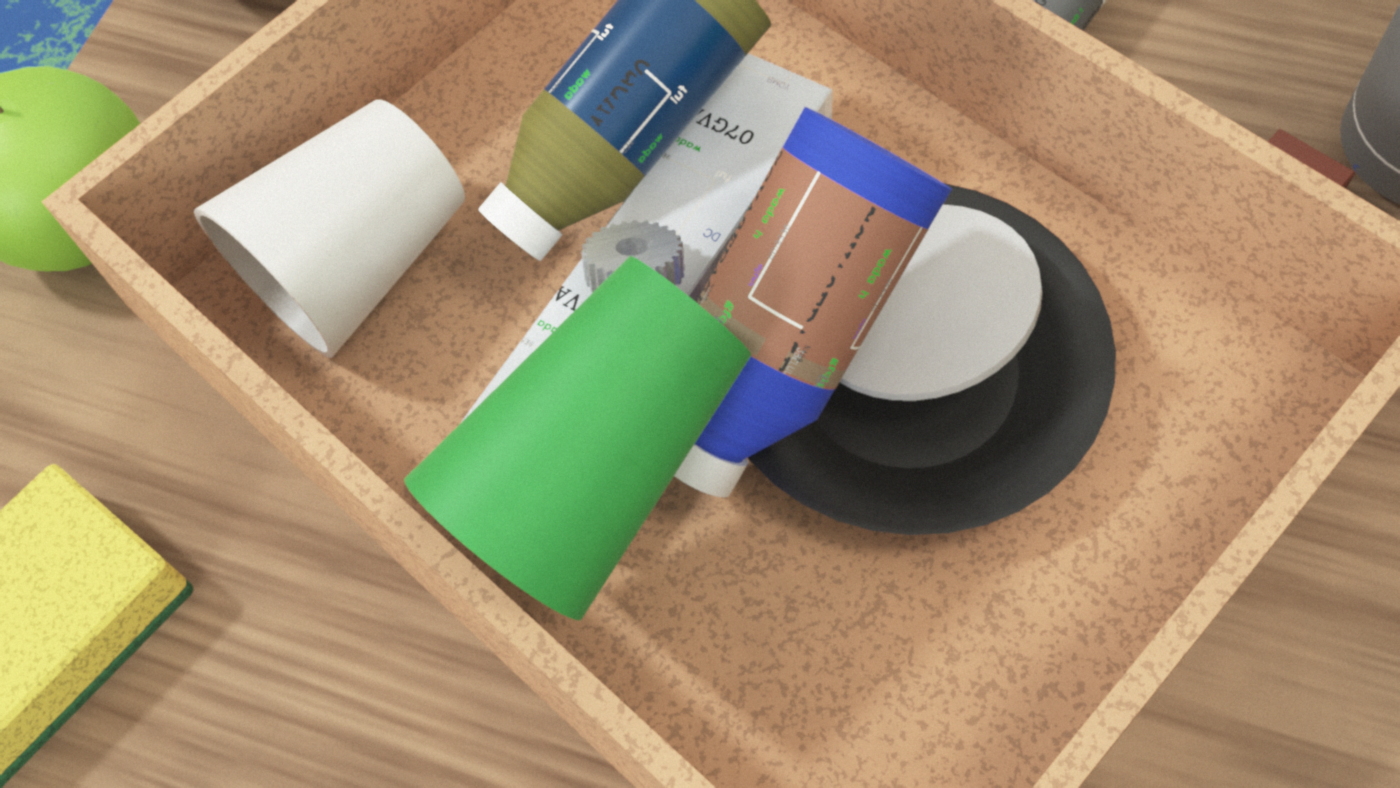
Operator: Along the optical axis, what's the offset from the cup at x=583, y=438 to the surface at x=1347, y=142? Report lengths in mm.
Robot: 151
Operator: How far apart, point to point, are the cup at x=583, y=438 and the surface at x=358, y=544? Report lengths in mm.
Robot: 153
Operator: Q: distance between the bottle at x=806, y=285 and the coaster at x=951, y=311? Report lengths in mm.
Robot: 83
Operator: Checking: how far is the bottle at x=806, y=285 from my camera right now? Report lengths in mm.
Robot: 470
Operator: Need depth of the coaster at x=951, y=311 from the camera. Report lengths in mm.
Robot: 530
Operator: Let me know the depth of the surface at x=1000, y=581. Report lengths in mm.
Robot: 515
Operator: Could you estimate how far the surface at x=1282, y=774 is from the camera? Report lengths in mm.
Robot: 481
